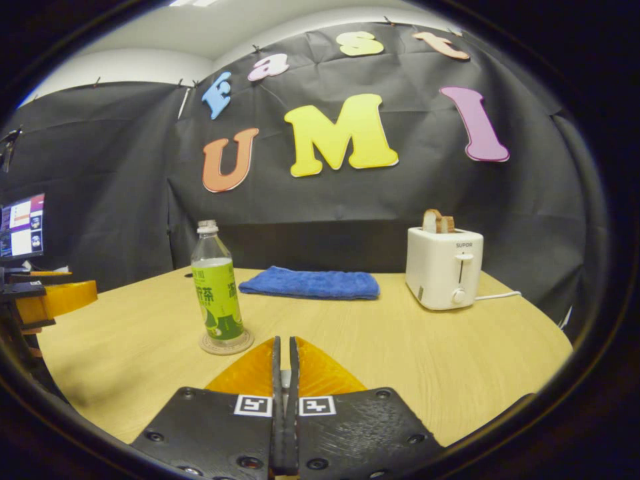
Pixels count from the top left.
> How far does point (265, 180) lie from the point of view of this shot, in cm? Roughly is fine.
Point (265, 180) lies at roughly 81 centimetres from the camera.
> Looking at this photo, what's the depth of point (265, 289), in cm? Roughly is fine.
The camera sees point (265, 289) at a depth of 55 centimetres.
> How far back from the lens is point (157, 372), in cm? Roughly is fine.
Looking through the camera, point (157, 372) is about 18 centimetres away.
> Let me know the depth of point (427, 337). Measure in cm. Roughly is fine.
Point (427, 337) lies at roughly 30 centimetres from the camera.
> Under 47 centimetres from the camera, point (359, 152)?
no
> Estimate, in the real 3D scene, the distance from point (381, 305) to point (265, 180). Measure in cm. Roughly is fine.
The distance of point (381, 305) from point (265, 180) is about 66 centimetres.
